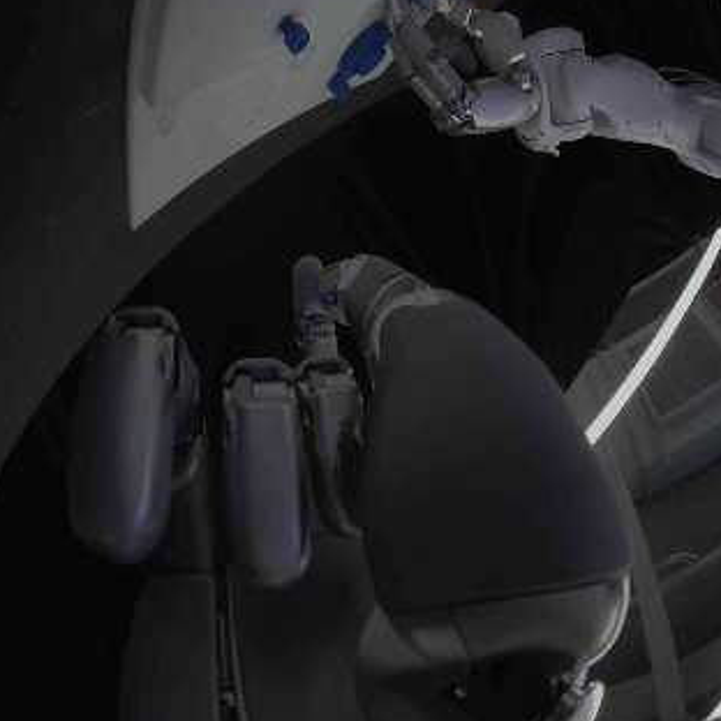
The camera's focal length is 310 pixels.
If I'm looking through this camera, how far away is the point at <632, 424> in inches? 73.3 in from the camera.
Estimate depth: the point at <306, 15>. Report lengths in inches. 5.2 in from the camera.
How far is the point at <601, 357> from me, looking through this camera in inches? I'd say 92.4 in.
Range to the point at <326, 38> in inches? That's 7.4 in.
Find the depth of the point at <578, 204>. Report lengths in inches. Approximately 32.7 in.
